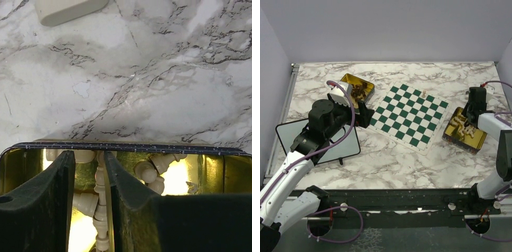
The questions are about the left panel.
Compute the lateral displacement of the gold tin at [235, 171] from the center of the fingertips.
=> right 4.3 inches
